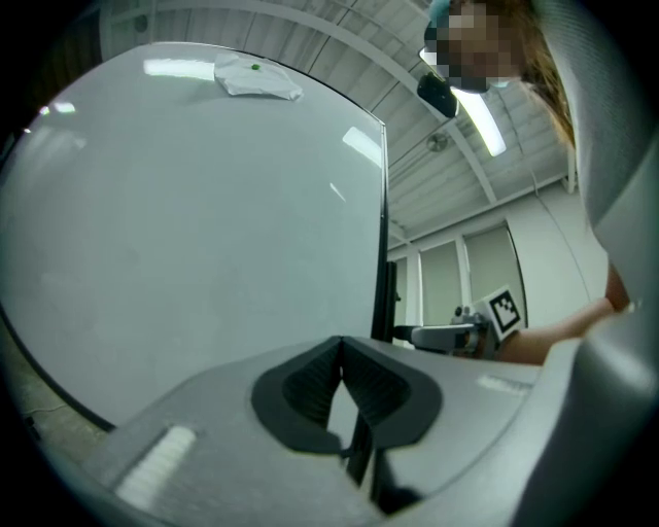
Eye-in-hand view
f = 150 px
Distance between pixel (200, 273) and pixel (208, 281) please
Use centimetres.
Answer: 1.1 cm
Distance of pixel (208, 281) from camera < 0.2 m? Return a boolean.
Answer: true
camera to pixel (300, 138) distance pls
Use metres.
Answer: 0.216 m
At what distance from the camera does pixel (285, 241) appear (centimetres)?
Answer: 16.7 cm
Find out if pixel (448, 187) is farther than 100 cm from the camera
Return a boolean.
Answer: true
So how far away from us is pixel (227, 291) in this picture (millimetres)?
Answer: 126 mm
